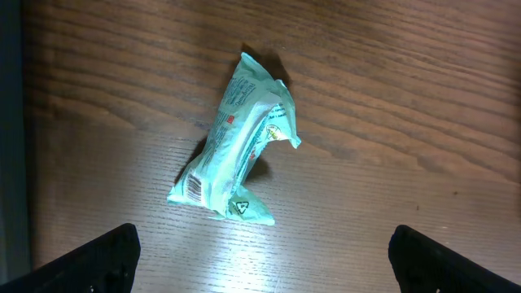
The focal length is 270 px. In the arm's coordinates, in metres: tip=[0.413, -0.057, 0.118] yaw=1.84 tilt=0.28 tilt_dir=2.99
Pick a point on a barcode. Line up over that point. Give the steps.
Barcode: at (194, 187)
Spot straight below the gripper: (247, 174)
Offset right in the picture ≈ -0.037 m
Offset up in the picture ≈ -0.013 m
Picture right, in the arm's axes = (cos(yaw), sin(yaw)) = (cos(1.84), sin(1.84)) = (-0.266, 0.964)
Picture up, in the arm's axes = (-sin(yaw), cos(yaw)) = (-0.964, -0.266)
Move = offset right × picture right + offset up × picture up = -0.037 × (-0.266, 0.964) + (-0.013) × (-0.964, -0.266) = (0.022, -0.032) m
Target = tip + move = (0.413, -0.057) + (0.022, -0.032) = (0.435, -0.089) m
Distance to move = √(0.022² + (-0.032)²) = 0.039 m
Lined up to begin with (within 0.02 m)? 0.039 ≥ 0.02, so no
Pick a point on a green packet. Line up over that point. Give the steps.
Green packet: at (240, 142)
Spot straight below the gripper: (247, 174)
Offset right in the picture ≈ -0.005 m
Offset up in the picture ≈ 0.021 m
Picture right, in the arm's axes = (cos(yaw), sin(yaw)) = (cos(1.84), sin(1.84)) = (-0.266, 0.964)
Picture up, in the arm's axes = (-sin(yaw), cos(yaw)) = (-0.964, -0.266)
Move = offset right × picture right + offset up × picture up = -0.005 × (-0.266, 0.964) + 0.021 × (-0.964, -0.266) = (-0.019, -0.010) m
Target = tip + move = (0.413, -0.057) + (-0.019, -0.010) = (0.394, -0.067) m
Distance to move = √((-0.019)² + (-0.010)²) = 0.021 m
Lined up to begin with (within 0.02 m)? 0.021 ≥ 0.02, so no
